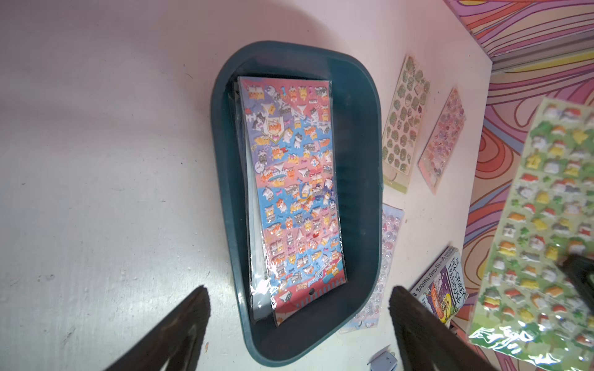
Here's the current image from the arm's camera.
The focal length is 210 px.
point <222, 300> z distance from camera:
8.1 inches
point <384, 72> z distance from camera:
12.0 inches
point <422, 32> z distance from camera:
13.6 inches
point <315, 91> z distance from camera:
7.9 inches
